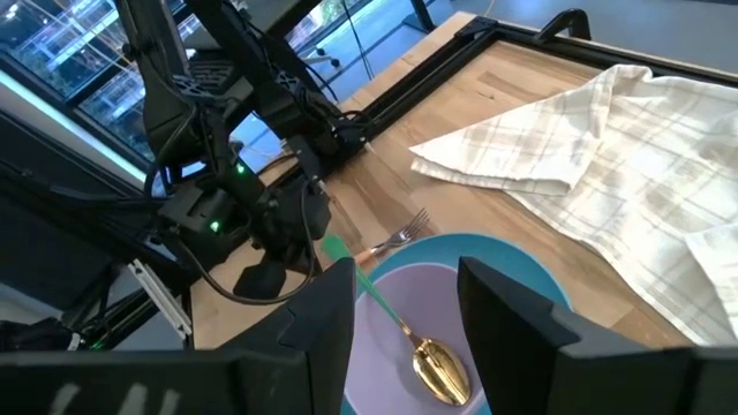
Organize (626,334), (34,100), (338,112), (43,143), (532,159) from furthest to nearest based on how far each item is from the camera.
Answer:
(34,100), (43,143), (338,112), (532,159), (626,334)

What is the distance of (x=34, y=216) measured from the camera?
50.8 cm

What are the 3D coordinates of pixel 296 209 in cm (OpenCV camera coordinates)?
(-9.5, 0.2, 44.7)

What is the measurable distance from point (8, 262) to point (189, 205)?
9.931ft

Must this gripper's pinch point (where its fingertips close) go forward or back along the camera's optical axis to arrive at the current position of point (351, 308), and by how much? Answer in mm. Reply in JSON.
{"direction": "back", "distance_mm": 18}

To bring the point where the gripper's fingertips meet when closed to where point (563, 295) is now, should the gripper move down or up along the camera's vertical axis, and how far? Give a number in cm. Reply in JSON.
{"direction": "down", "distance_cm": 6.0}

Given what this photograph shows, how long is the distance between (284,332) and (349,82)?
2963 millimetres

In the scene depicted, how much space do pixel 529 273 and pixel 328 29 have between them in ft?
11.135

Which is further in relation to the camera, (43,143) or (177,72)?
(43,143)

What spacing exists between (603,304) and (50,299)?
3448mm

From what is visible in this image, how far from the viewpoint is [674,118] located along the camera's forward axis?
1.363 ft

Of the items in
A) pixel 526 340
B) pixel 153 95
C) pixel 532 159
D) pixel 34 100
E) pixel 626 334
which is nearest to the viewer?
pixel 526 340

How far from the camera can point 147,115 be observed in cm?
38.2

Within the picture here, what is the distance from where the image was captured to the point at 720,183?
0.353 meters

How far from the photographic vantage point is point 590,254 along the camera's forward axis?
37.8cm

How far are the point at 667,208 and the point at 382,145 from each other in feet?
1.376

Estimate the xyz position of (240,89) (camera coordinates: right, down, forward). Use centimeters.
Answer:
(-36.8, -32.1, 100.8)

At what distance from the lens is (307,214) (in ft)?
1.451

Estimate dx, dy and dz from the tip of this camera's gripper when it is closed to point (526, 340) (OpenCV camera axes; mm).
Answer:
(17, 6, -42)

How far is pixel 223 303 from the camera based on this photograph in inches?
24.13

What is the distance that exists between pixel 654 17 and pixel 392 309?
2.101 metres

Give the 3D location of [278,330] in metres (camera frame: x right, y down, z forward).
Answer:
(-0.017, 0.021, 0.064)

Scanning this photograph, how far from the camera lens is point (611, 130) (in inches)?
17.43

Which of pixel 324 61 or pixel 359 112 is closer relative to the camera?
pixel 359 112

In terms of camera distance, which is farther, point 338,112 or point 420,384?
point 338,112

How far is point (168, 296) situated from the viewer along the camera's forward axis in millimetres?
623

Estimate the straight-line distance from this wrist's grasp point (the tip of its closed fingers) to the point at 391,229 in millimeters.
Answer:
422
